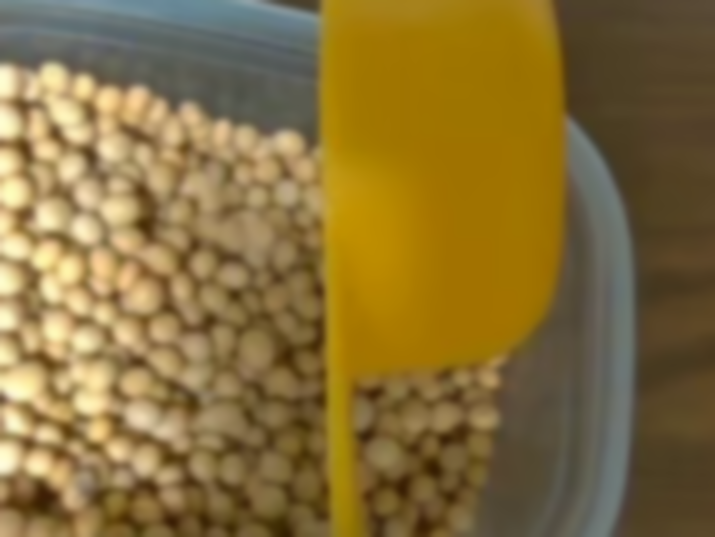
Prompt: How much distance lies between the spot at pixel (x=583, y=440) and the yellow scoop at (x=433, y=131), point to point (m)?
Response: 0.103m

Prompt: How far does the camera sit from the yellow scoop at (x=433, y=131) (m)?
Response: 0.115m

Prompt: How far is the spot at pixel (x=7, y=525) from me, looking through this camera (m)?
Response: 0.177m

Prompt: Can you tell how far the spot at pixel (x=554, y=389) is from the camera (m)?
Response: 0.212m

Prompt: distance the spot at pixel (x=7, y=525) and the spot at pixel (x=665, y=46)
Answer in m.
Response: 0.235m

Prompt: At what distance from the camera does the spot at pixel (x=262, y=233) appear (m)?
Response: 0.220m

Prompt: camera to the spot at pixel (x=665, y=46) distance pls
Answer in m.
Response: 0.315m

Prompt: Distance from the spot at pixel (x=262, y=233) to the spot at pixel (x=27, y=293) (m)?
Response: 0.051m

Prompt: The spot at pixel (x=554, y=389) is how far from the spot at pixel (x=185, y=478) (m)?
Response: 0.077m

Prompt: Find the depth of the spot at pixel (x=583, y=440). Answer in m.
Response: 0.199m

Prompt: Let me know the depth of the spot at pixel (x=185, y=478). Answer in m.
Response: 0.205m

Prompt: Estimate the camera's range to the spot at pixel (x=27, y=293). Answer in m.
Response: 0.196m

